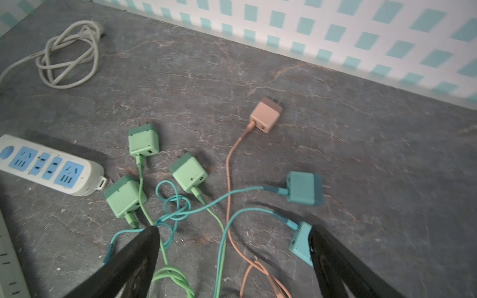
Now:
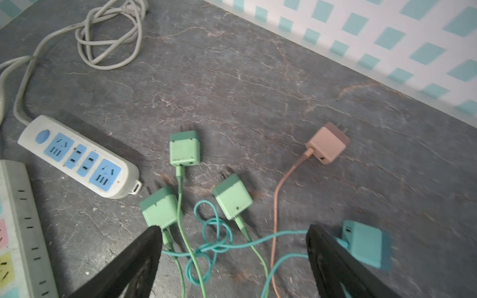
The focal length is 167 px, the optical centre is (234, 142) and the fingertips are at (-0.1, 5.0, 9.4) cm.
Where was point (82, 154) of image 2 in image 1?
[46, 160]
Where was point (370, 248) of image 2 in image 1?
[305, 189]
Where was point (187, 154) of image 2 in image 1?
[144, 143]
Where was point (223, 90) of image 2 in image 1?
[176, 88]
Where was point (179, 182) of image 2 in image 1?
[140, 169]
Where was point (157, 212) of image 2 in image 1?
[119, 197]
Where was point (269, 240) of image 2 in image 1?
[224, 201]
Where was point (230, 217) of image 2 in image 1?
[186, 188]
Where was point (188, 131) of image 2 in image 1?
[145, 125]
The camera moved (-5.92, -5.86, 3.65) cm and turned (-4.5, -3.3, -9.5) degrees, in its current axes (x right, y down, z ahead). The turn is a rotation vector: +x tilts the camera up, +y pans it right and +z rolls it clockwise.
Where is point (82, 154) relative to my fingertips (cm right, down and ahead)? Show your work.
In image 1: (46, 160)
Lens distortion: small
With the camera's turn undone = (46, 160) rotated by (4.5, 3.3, 9.5) degrees = (67, 118)
Disparity in y = 118 - 154 = -36 px
Pixels from centre = 118 - 142 = -24 px
Depth = (focal length * move down - pixels from centre * move ahead) / disparity = (167 * (-5.86) - (-24) * 3.65) / (-36) = (-978.62 - (-87.6)) / (-36) = -891.02 / (-36) = 24.8 cm
Right of the camera ~ -22.6 cm
Down from the camera ~ 1.6 cm
From the fingertips = (right, down, depth) - fingertips = (-22.6, 1.6, 24.8) - (-0.1, 5.0, 9.4) = (-22.5, -3.4, 15.4) cm
Is that point where the fingertips would close? no
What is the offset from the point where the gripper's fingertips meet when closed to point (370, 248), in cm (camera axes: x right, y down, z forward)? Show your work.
In image 1: (305, 189)
Lens distortion: small
With the camera's turn undone = (305, 189) rotated by (4.5, 3.3, 9.5) degrees = (307, 188)
Disparity in x = 307 - 370 = -63 px
Pixels from centre = 307 - 234 = 73 px
Depth = (focal length * move right - pixels from centre * move ahead) / disparity = (167 * (-5.92) - 73 * 3.65) / (-63) = (-988.64 - 266.45) / (-63) = -1255.09 / (-63) = 19.9 cm
Right of the camera ~ 16.2 cm
Down from the camera ~ 11.8 cm
From the fingertips = (right, down, depth) - fingertips = (16.2, 11.8, 19.9) - (-0.1, 5.0, 9.4) = (16.3, 6.8, 10.5) cm
Is that point where the fingertips would close? no
